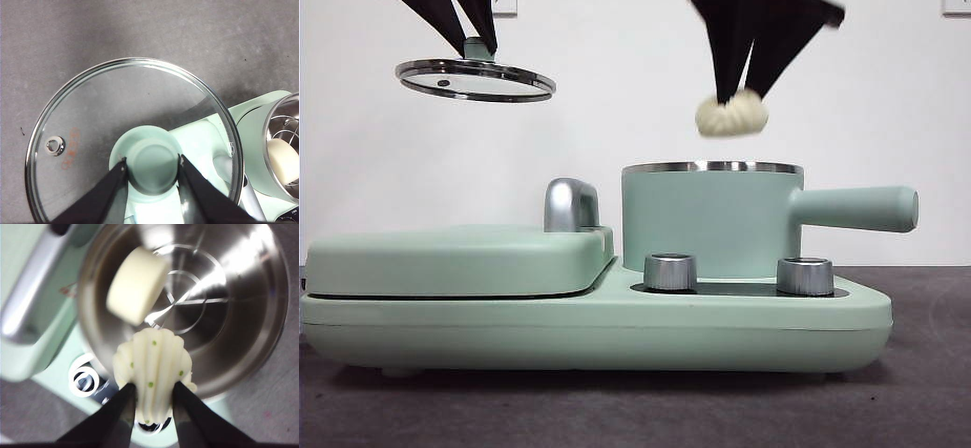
### Quick one: depth of point column 24, row 327 (metres)?
0.189 meters

### how far between point column 99, row 398 and the smooth bun near column 138, row 285
(in metres)
0.156 meters

### Let me know the depth of the smooth bun near column 138, row 285. (in metres)
0.165 meters

